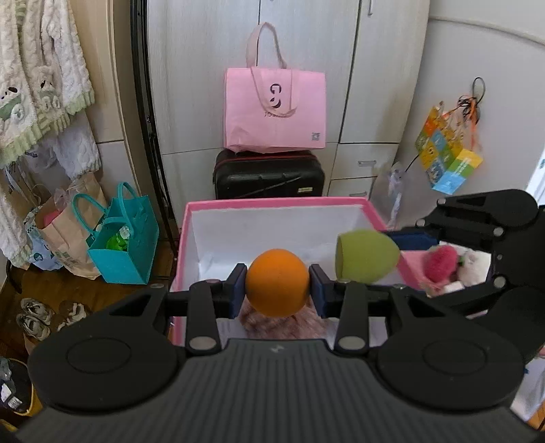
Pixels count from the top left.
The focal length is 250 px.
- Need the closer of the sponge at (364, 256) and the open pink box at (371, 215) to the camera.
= sponge
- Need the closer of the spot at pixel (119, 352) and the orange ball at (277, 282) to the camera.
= spot at pixel (119, 352)
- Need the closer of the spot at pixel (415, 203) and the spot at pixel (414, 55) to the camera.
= spot at pixel (414, 55)
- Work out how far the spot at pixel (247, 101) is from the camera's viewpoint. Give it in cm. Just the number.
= 70.9
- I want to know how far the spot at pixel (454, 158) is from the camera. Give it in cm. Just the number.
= 64.1
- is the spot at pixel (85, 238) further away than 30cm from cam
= Yes.
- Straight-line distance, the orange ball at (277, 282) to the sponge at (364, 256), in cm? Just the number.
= 6.1
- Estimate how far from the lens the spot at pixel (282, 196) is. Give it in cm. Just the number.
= 80.5
